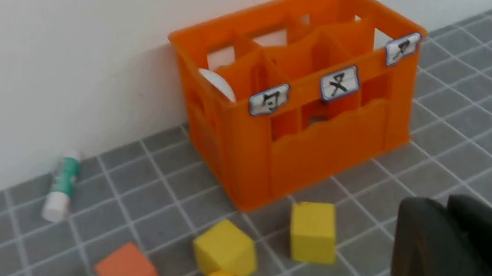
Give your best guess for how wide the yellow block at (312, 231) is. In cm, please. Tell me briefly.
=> About 3.5 cm, judging by the image.
